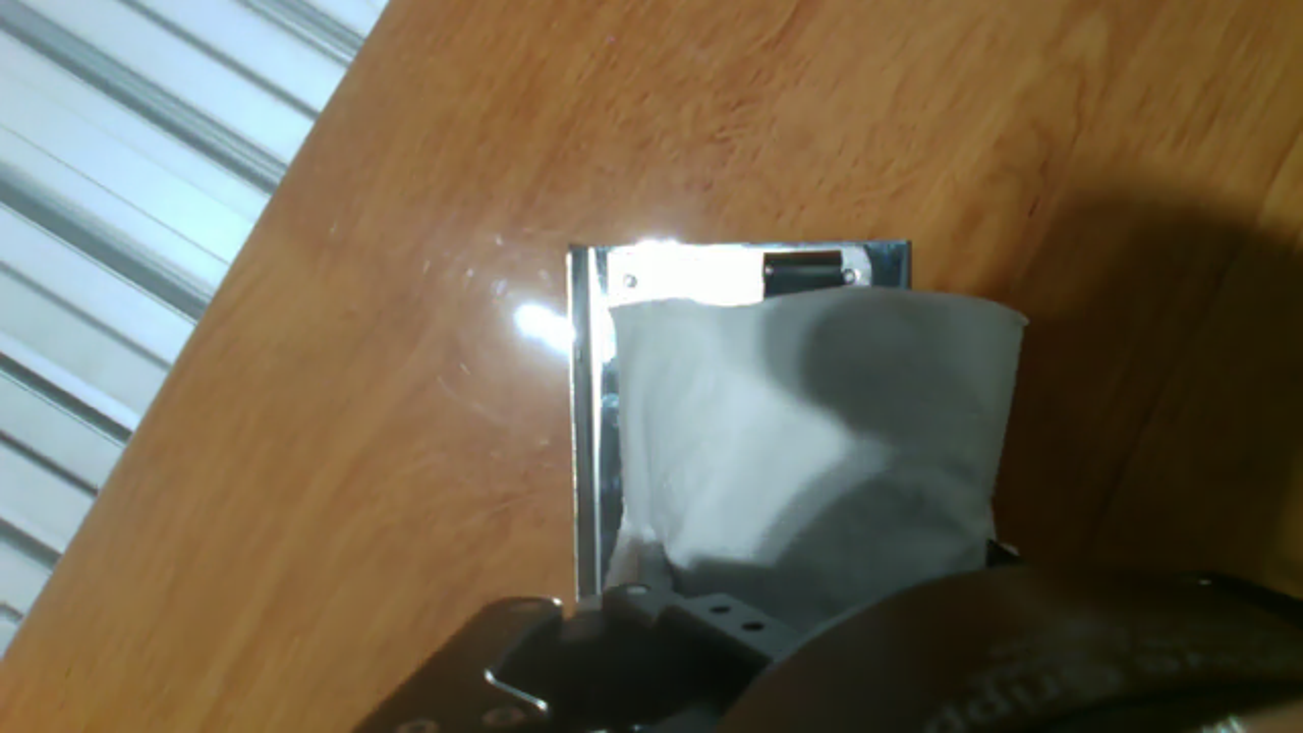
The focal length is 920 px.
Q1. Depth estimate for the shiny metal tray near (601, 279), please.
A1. around 11.0 inches

